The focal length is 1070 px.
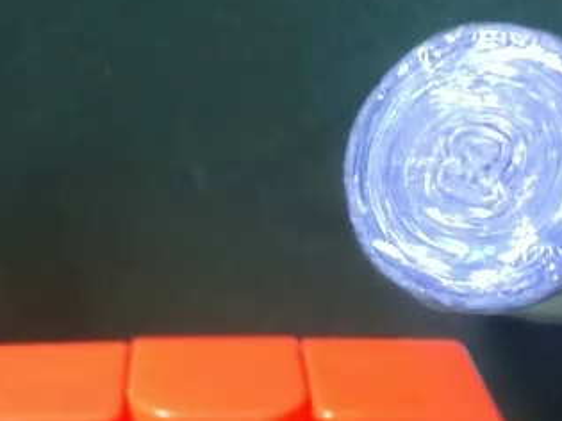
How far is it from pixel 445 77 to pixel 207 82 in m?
0.167

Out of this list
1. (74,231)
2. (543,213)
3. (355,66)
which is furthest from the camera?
(74,231)

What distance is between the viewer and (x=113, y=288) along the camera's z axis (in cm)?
40.7

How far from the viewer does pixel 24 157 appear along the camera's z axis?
1.406 feet

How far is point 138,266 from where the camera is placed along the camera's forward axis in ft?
1.325

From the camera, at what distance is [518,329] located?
0.349m

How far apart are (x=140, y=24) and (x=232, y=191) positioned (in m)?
0.077

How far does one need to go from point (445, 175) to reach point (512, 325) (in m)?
0.121

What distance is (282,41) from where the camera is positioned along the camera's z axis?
0.389 meters

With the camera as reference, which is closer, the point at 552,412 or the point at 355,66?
the point at 552,412

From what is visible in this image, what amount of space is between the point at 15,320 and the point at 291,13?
16.2 centimetres

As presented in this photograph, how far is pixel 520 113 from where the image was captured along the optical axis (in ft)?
0.781

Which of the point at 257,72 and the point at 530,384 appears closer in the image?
the point at 530,384

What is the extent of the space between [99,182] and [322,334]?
108mm

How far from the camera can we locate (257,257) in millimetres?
385

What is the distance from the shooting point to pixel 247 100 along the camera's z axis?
0.392 m

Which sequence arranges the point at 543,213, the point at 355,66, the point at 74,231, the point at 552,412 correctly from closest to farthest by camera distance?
the point at 543,213
the point at 552,412
the point at 355,66
the point at 74,231

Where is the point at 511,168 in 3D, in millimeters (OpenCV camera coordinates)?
(49, -9, 238)

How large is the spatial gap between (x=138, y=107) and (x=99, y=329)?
86 mm

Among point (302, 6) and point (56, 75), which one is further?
point (56, 75)

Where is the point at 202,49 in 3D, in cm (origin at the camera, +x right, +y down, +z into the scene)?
(-2.9, -6.0, 40.1)

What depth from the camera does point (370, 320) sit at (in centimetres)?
36.8

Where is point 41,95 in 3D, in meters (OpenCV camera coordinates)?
(-0.096, -0.046, 0.428)
